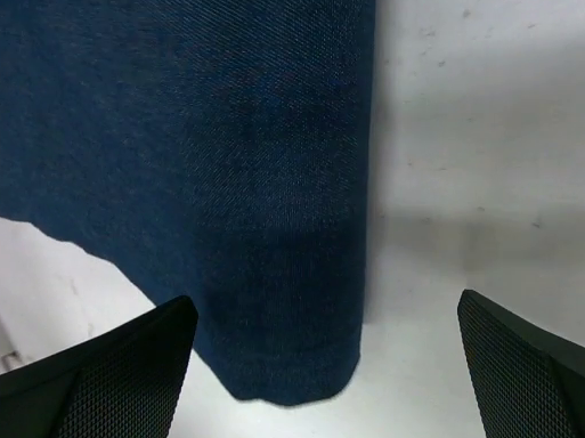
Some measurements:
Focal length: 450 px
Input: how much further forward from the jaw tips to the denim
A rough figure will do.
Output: ~0.04m
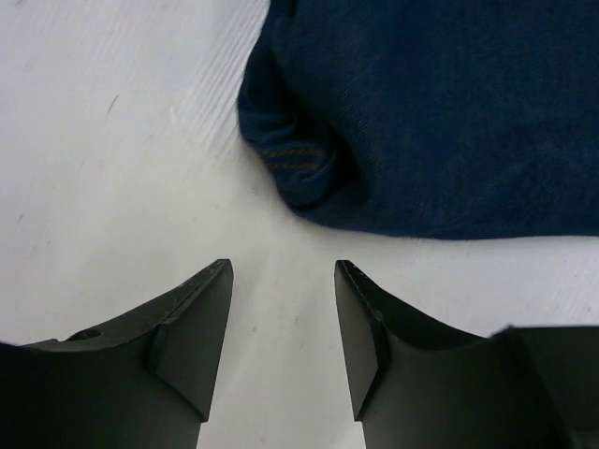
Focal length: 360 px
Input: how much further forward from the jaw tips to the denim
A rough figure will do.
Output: ~0.06m
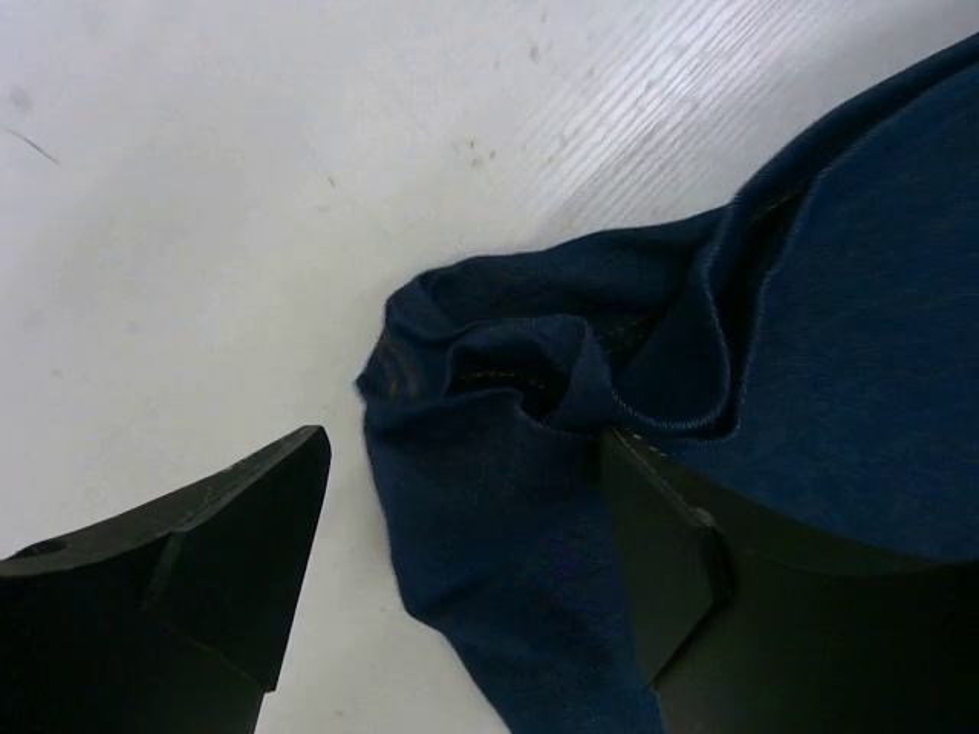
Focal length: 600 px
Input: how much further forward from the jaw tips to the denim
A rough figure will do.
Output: ~0.05m
